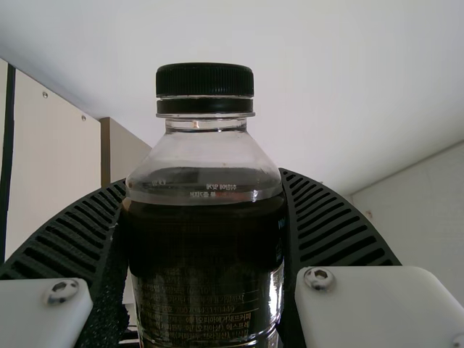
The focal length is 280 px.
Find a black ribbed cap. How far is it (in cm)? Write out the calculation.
Pixel: (197, 81)
Edge pixels: (204, 63), (204, 94)
Span in the image = 94 − 63 = 31 px
Real span ≈ 1.1 cm
Depth = focal length × real span ÷ span in the image = 280 × 1.1 ÷ 31 = 9.9 cm
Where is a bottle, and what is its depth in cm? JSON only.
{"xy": [204, 222], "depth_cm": 8.7}
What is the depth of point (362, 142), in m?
0.99
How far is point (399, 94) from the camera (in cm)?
74.1
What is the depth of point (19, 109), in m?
0.53
